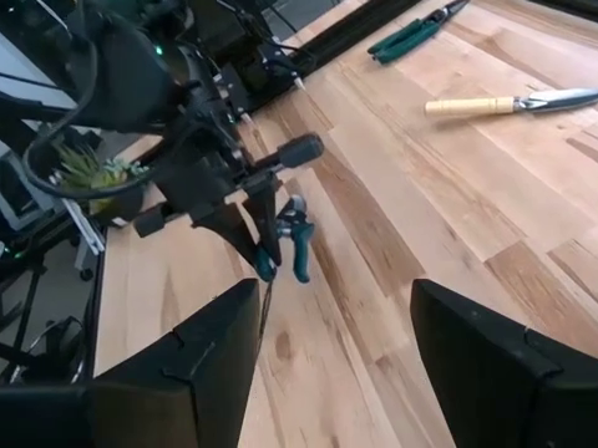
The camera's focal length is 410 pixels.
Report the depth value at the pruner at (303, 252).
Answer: 40.3 cm.
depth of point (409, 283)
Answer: 37.3 cm.
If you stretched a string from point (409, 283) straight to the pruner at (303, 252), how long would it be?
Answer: 10.5 cm.
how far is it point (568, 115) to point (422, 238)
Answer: 19.3 cm.
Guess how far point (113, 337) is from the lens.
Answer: 52.9 cm.
